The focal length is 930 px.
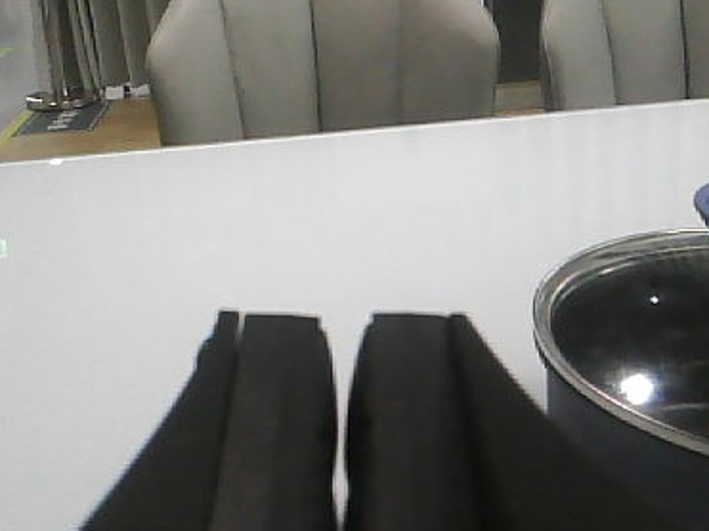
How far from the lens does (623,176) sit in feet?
2.436

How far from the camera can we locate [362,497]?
0.089 metres

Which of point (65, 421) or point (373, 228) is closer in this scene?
point (65, 421)

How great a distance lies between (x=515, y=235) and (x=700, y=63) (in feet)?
2.708

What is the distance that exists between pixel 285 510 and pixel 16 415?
1.464 feet

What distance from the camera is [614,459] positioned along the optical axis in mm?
329

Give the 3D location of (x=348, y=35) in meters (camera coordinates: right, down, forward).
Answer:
(-0.008, -0.330, 1.317)

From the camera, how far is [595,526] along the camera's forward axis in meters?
0.077

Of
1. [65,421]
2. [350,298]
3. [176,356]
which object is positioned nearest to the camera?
[65,421]

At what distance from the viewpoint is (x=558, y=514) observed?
0.078 meters

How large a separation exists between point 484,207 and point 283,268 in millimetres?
170

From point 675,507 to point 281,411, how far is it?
0.252 meters

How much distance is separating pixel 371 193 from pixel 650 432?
18.01 inches

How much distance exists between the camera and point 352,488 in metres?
0.091

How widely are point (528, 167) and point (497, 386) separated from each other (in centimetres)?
69.3

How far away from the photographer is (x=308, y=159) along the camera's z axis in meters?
0.827

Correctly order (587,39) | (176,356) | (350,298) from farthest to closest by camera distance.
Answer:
(587,39), (350,298), (176,356)

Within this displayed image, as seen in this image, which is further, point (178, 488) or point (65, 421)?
point (65, 421)

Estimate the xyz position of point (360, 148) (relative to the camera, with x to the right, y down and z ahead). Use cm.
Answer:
(0.5, -10.7, 84.7)

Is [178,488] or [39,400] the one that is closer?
[178,488]

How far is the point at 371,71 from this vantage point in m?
1.320

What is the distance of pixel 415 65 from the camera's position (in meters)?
1.287

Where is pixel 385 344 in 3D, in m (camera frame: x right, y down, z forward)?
(0.004, 0.009, 0.111)
